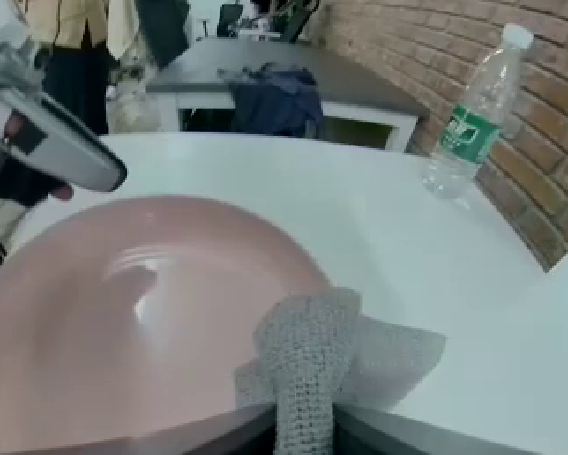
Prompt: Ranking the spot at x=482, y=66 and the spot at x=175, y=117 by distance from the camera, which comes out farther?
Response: spot at x=175, y=117

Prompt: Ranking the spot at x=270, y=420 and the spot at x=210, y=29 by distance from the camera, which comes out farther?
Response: spot at x=210, y=29

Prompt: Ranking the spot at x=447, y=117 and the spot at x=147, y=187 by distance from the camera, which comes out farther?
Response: spot at x=447, y=117

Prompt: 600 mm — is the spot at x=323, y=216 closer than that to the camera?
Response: yes

